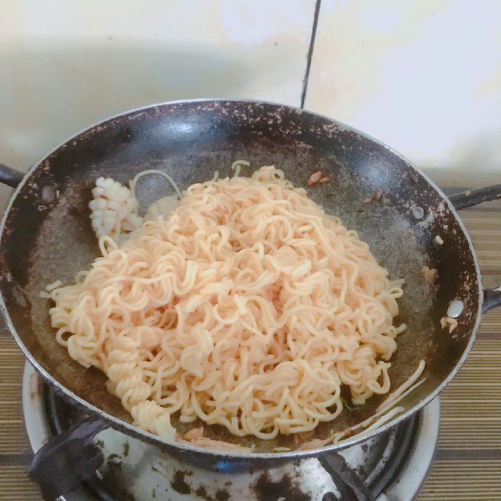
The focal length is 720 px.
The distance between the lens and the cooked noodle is 17.7 inches.
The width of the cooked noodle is 8.7 inches.
